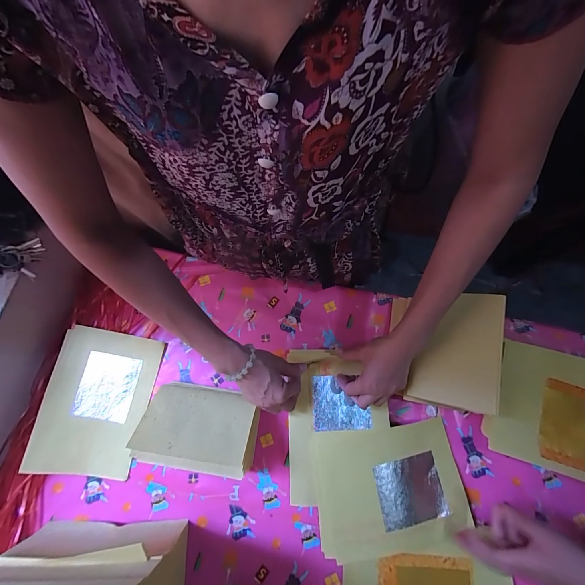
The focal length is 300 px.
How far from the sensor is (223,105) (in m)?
0.205

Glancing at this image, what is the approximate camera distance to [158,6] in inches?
6.10

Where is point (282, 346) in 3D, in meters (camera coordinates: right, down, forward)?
(-0.018, 0.100, 0.558)

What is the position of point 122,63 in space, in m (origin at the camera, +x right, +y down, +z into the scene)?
(-0.098, -0.131, 0.174)

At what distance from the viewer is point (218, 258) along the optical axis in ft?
1.649

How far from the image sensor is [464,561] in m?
0.449

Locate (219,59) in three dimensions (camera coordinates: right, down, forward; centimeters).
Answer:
(-4.3, -13.7, 17.9)

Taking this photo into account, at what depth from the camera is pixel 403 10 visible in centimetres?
16.5

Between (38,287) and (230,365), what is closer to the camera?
(230,365)

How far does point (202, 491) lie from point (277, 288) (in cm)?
36.8

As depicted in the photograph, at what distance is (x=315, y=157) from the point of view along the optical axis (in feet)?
0.732

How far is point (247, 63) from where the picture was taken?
0.181 m

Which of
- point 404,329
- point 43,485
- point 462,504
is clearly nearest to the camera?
point 404,329

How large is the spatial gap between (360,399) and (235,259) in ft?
0.943

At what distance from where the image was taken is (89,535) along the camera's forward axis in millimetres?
466

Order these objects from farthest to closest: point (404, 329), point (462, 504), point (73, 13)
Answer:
1. point (462, 504)
2. point (404, 329)
3. point (73, 13)

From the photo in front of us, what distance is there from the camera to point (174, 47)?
17.3cm

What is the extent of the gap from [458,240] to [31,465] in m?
0.712

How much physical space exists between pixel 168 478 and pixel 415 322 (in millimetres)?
472

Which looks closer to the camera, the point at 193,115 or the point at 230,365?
the point at 193,115

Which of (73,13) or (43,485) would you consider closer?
(73,13)

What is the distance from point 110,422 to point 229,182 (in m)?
0.493

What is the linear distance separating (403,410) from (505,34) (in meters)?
0.485
